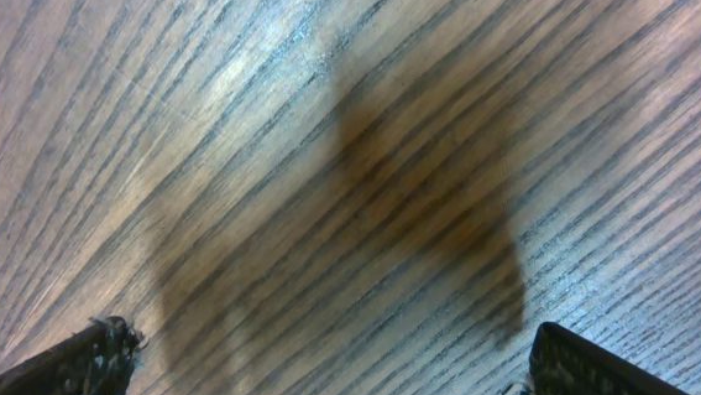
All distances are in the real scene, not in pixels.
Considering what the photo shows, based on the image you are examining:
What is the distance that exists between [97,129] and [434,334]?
0.334ft

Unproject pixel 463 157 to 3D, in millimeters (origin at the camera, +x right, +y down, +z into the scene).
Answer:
(26, -9, 94)

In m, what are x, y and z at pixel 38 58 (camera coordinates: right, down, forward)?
(-0.076, -0.034, 0.095)

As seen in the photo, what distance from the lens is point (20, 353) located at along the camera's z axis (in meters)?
0.121

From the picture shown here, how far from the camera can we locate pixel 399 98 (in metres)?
0.091

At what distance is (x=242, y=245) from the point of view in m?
0.104

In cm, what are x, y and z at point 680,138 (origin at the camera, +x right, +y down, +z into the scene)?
(7.2, -1.3, 8.9)

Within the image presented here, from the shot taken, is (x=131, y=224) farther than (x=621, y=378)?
Yes

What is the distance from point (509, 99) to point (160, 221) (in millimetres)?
91

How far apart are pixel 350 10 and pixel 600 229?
0.252 ft

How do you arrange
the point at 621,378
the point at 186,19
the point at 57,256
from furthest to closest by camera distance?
the point at 57,256, the point at 186,19, the point at 621,378

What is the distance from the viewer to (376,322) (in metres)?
0.108

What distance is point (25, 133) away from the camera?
3.96 inches

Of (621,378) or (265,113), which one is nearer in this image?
(621,378)

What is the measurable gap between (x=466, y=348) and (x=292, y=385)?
0.165 feet

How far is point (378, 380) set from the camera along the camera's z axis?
113mm

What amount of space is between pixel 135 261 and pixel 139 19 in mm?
62

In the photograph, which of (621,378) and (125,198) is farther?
(125,198)

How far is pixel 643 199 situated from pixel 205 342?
0.388 feet

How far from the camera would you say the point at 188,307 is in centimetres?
11.1

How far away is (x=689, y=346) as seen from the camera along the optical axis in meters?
0.103

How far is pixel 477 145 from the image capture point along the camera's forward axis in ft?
0.304

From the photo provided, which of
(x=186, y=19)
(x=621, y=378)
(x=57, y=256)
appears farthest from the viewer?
(x=57, y=256)
